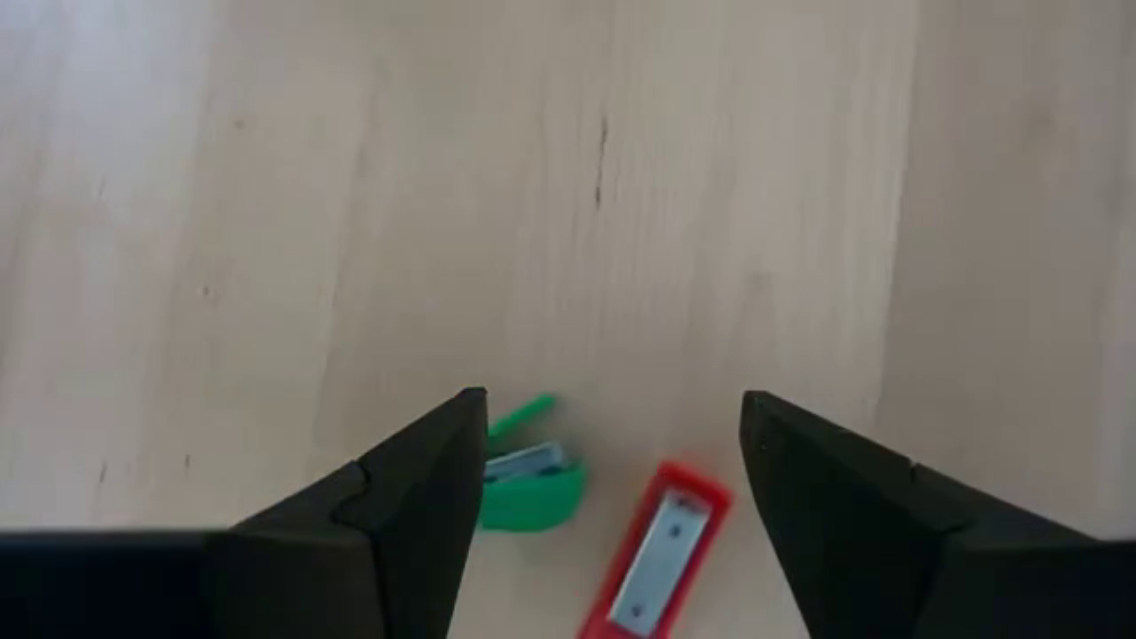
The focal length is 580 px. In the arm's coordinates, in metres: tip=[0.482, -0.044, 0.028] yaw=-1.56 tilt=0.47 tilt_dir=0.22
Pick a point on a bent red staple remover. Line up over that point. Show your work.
Bent red staple remover: pixel (684, 504)
Where the gripper would land: (623, 408)
Gap right in the image ≈ 0.014 m
Gap up in the image ≈ -0.022 m
Image right, in the arm's axes = (cos(yaw), sin(yaw)) = (cos(-1.56), sin(-1.56)) = (0.011, -1.000)
Image up, in the arm's axes = (-sin(yaw), cos(yaw)) = (1.000, 0.011)
Move = gap right · image right + gap up · image up = 0.014 · (0.011, -1.000) + (-0.022) · (1.000, 0.011) = (-0.022, -0.014) m
Goal = tip + move = (0.482, -0.044) + (-0.022, -0.014) = (0.460, -0.058) m
Length of the move = √((-0.022)² + (-0.014)²) = 0.026 m
Already lined up (within 0.02 m)? 0.026 ≥ 0.02, so no
